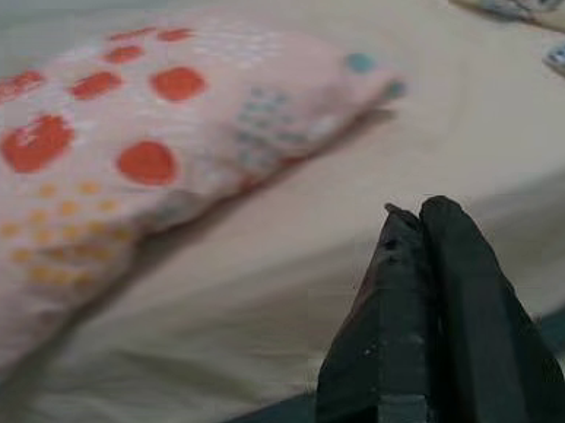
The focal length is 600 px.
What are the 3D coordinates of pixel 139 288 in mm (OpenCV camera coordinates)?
(-153, 82, 683)

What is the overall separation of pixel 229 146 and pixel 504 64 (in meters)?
0.488

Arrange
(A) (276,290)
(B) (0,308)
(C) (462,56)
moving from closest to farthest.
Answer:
(B) (0,308)
(A) (276,290)
(C) (462,56)

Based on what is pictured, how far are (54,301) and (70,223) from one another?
74 millimetres

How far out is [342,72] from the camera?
77.5cm

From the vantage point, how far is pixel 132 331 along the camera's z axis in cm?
68.6

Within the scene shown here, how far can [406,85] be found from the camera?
0.904m

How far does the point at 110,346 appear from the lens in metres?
0.689

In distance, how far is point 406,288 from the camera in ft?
0.248

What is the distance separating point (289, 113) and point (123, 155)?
0.681ft

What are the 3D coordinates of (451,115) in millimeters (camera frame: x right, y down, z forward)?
(244, -138, 831)

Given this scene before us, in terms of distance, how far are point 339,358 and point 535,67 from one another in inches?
36.52

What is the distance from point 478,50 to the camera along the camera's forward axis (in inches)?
37.34

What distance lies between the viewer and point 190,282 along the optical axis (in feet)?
2.253

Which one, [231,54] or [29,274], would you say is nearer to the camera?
[29,274]

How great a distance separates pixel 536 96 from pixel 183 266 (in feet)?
1.806

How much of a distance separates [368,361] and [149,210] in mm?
582

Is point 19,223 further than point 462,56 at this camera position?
No

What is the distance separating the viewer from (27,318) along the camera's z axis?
23.42 inches

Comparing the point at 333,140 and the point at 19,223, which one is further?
the point at 333,140

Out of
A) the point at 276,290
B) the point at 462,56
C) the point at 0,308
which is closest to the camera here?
the point at 0,308

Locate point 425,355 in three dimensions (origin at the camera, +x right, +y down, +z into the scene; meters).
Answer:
(0.016, 0.016, 0.067)

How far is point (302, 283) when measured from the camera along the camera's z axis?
705 mm
